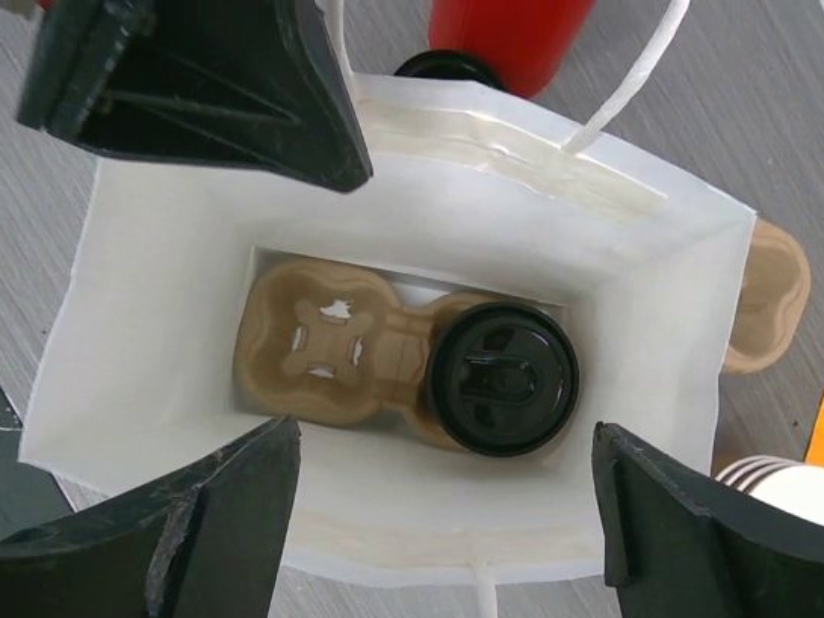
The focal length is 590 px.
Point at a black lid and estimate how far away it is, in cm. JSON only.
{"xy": [504, 373], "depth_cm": 32.7}
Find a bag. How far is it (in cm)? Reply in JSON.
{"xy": [493, 195], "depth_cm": 25.0}
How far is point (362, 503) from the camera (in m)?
0.239
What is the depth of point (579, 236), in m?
0.268
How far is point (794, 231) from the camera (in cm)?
48.0
